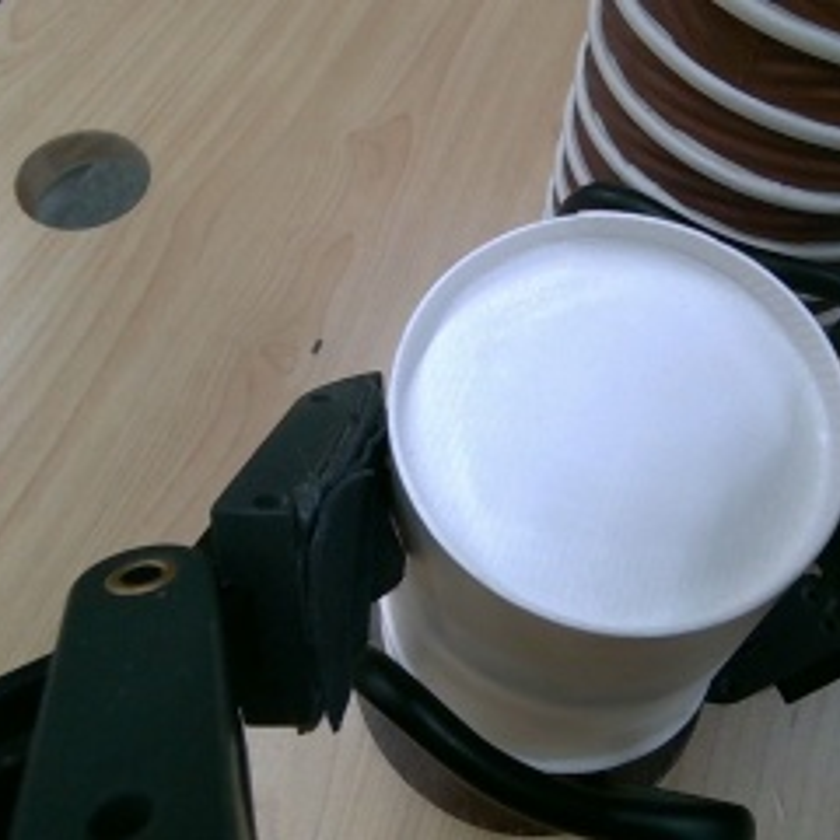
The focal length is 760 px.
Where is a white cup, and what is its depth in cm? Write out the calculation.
Location: (624, 418)
Edge pixels: (404, 337), (764, 609)
Size in pixels = sqrt((764 - 404)**2 + (609 - 337)**2) = 451 px
Physical size ~ 5.2 cm
Distance from the camera = focal length * physical size / size in pixels = 760 * 5.2 / 451 = 8.8 cm
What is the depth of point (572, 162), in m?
0.176
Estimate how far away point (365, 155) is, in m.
0.312
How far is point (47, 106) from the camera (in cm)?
30.8
